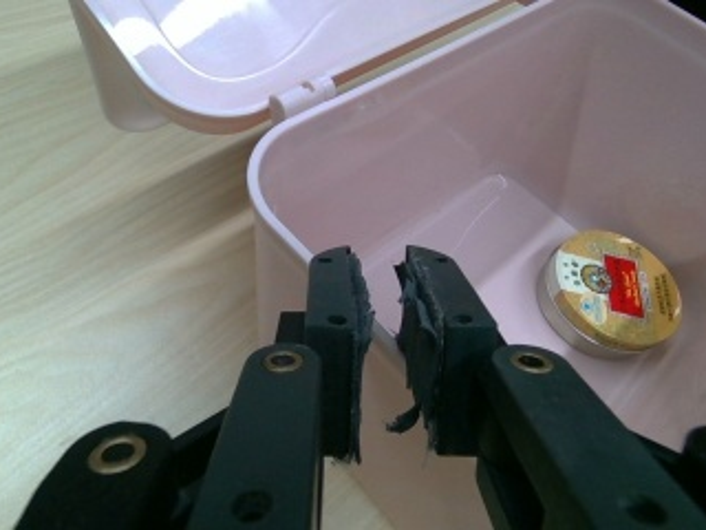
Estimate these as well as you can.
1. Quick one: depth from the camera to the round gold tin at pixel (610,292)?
~0.253 meters
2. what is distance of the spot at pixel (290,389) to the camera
~0.064 meters
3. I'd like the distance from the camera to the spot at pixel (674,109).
~0.231 meters
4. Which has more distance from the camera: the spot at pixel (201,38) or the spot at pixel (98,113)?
The spot at pixel (98,113)
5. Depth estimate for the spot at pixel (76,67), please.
~0.311 meters
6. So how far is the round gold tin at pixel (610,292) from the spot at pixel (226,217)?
~0.211 meters
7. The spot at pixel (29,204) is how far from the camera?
~0.252 meters
